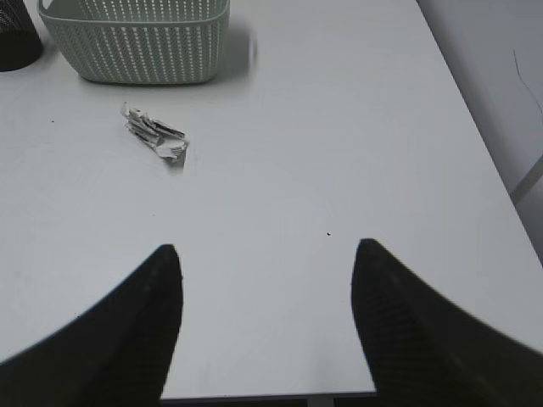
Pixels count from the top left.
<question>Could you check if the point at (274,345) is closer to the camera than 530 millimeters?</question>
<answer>Yes.</answer>
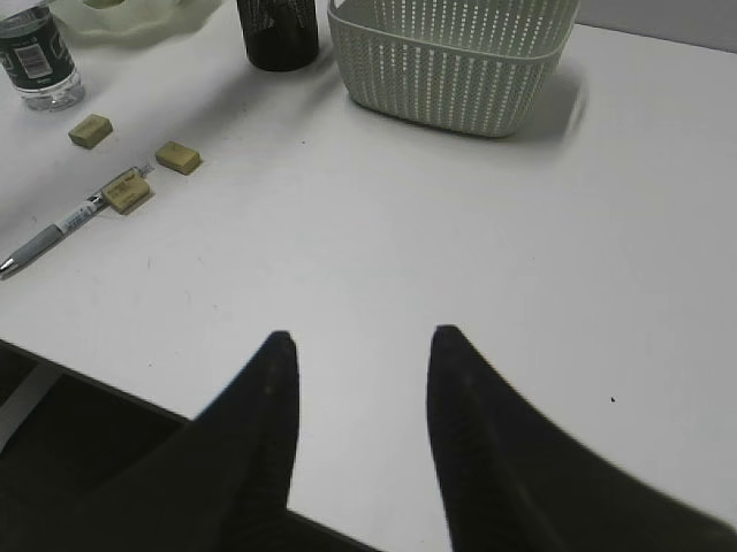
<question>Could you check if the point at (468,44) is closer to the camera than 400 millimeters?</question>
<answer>No.</answer>
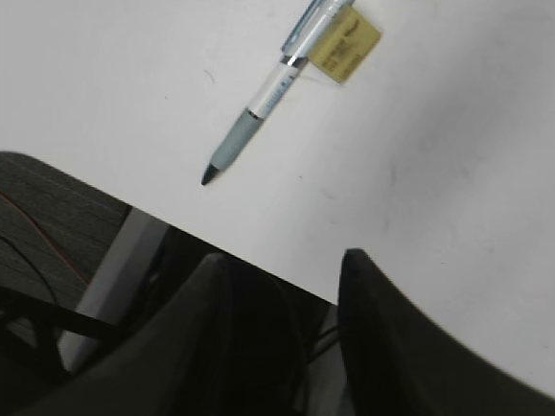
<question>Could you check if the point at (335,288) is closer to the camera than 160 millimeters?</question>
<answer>No.</answer>
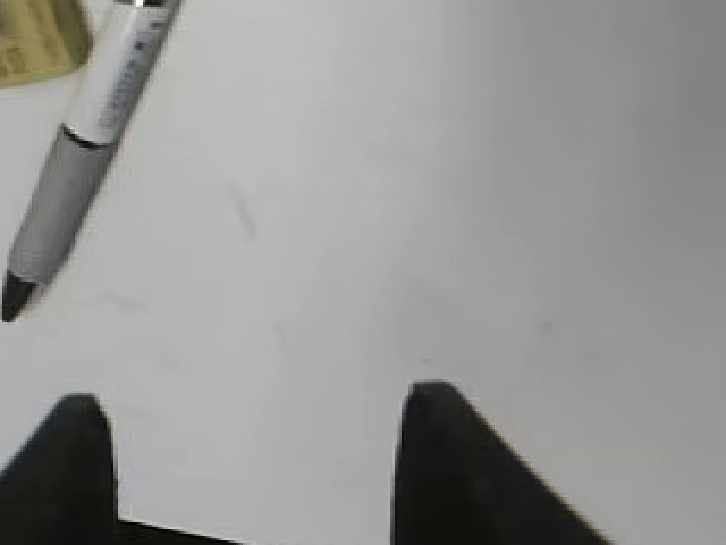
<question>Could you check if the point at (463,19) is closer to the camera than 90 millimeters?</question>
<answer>No.</answer>
